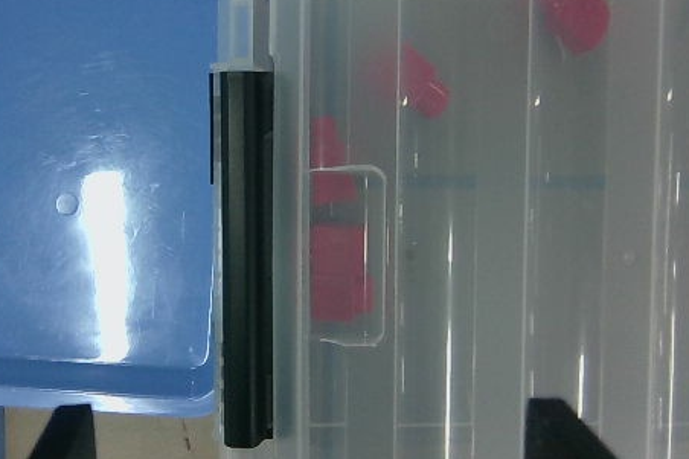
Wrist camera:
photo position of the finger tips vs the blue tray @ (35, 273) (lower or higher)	Lower.
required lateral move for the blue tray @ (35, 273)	Left.
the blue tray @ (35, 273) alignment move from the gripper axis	16.9 centimetres to the left, 6.0 centimetres down.
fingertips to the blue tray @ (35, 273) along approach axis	33.9 centimetres.
